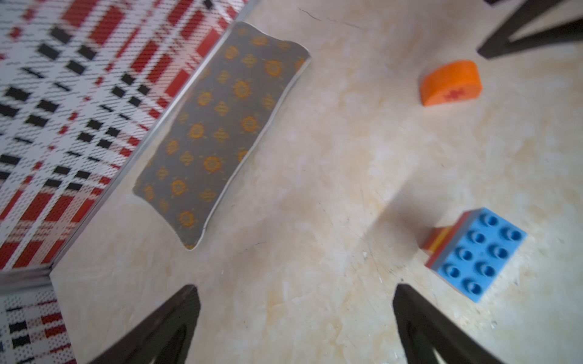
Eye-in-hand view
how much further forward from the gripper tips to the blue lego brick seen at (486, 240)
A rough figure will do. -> approx. 0.06 m
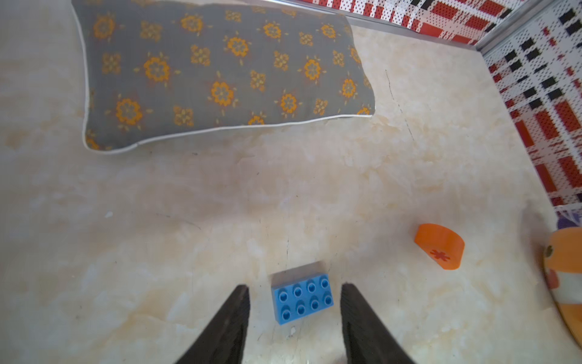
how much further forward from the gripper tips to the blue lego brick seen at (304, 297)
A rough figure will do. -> approx. 0.08 m
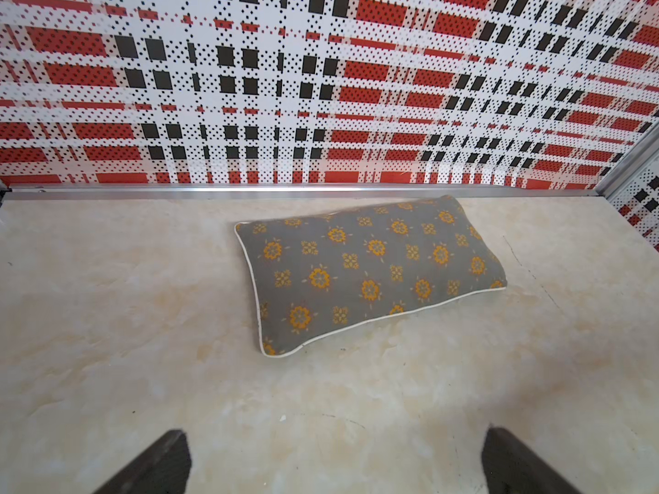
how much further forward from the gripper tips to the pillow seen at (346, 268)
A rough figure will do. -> approx. 0.27 m
